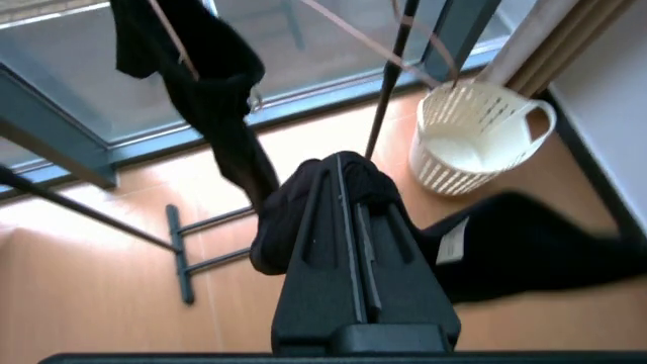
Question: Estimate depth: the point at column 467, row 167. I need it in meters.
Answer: 1.413 m.

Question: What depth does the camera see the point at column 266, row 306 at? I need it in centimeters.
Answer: 123.5 cm.

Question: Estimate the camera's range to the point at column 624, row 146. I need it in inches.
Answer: 46.6 in.

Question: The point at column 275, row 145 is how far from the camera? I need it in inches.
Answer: 58.9 in.

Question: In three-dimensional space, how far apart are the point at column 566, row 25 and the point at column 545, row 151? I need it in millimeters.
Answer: 585 mm.

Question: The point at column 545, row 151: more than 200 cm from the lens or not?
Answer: Nope.

